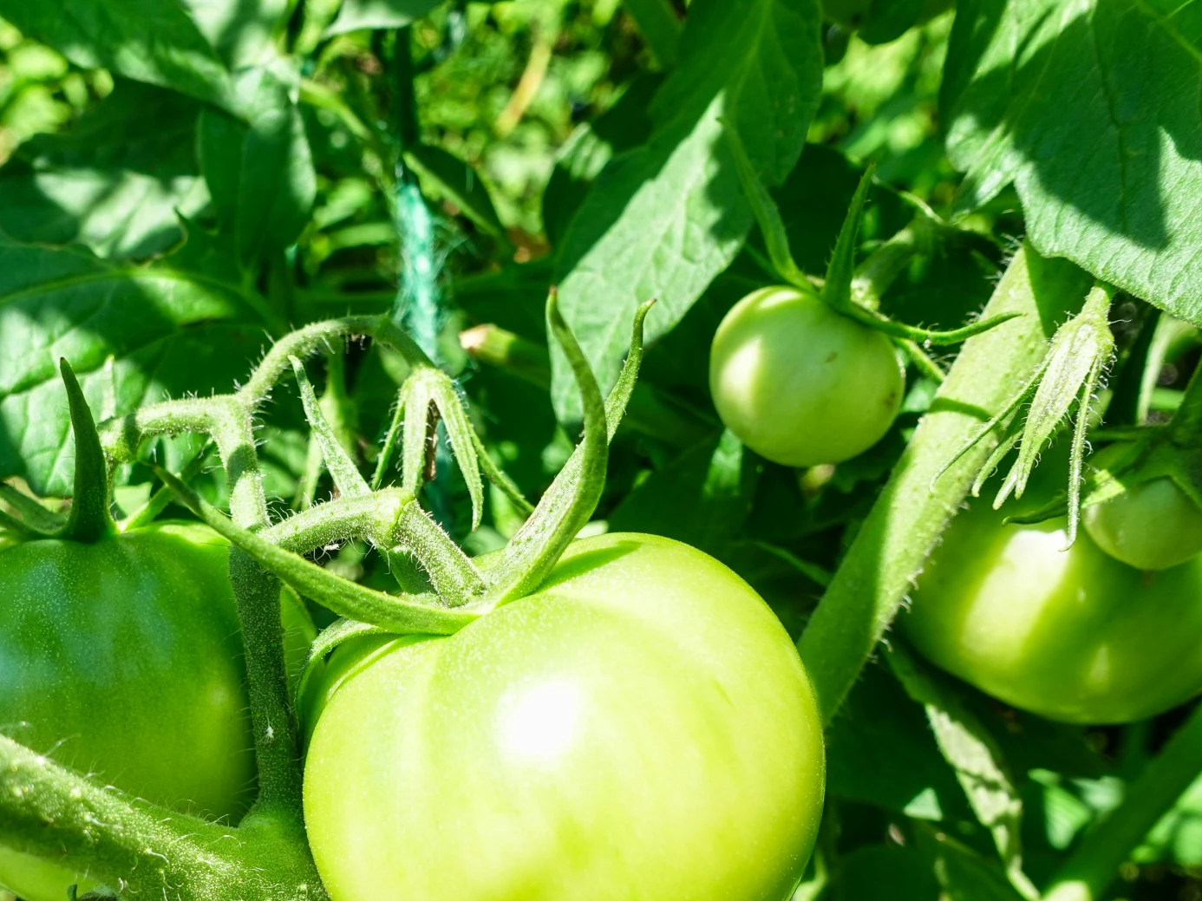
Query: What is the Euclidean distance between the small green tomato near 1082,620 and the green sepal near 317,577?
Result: 14 centimeters.
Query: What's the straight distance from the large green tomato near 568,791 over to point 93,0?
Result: 20 centimeters.
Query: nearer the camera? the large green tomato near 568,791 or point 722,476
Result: The large green tomato near 568,791.
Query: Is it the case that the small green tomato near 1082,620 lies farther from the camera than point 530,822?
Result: Yes.
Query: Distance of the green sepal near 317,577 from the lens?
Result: 22 centimeters.
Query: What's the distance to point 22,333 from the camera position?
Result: 33 centimeters.
